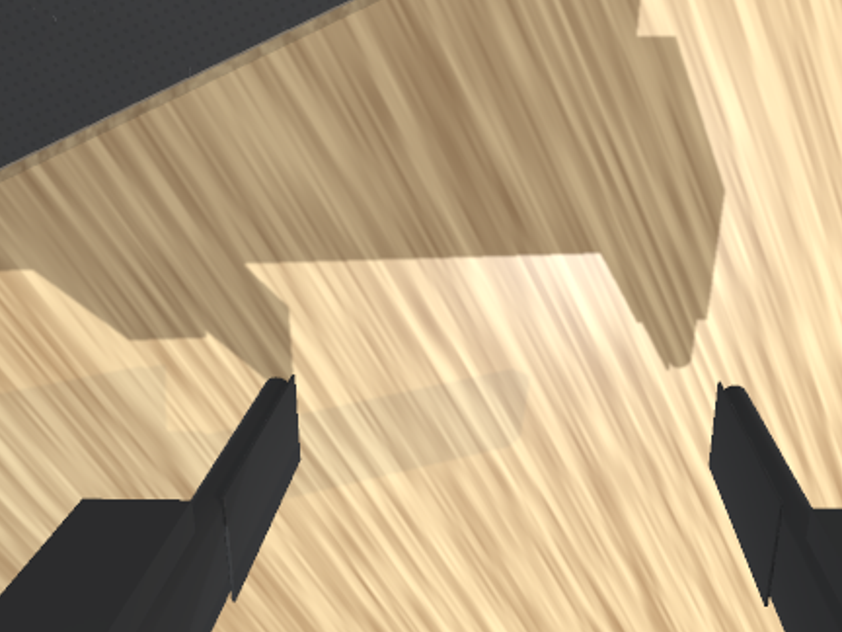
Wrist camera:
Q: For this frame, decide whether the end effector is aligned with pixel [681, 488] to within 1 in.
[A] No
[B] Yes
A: [A]
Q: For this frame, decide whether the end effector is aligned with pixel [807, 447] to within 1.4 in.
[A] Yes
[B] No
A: [B]
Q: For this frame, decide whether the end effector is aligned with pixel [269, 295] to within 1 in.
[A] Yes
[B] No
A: [B]
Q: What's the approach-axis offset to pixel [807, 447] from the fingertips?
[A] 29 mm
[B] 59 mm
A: [A]
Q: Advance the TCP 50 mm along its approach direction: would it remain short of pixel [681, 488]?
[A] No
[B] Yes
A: [A]
